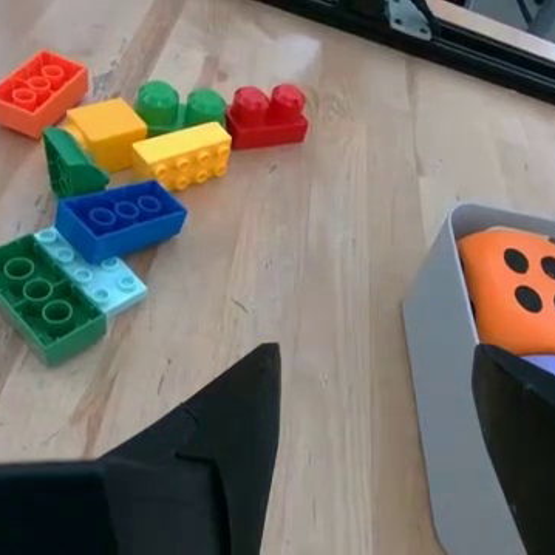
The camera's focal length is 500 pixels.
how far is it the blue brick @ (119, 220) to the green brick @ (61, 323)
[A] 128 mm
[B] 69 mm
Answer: [B] 69 mm
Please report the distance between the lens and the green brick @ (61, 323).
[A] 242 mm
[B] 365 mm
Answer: [A] 242 mm
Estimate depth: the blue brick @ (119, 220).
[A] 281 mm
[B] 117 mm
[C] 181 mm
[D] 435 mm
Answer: [A] 281 mm
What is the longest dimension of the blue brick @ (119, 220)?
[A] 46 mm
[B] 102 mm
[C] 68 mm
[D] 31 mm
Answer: [C] 68 mm
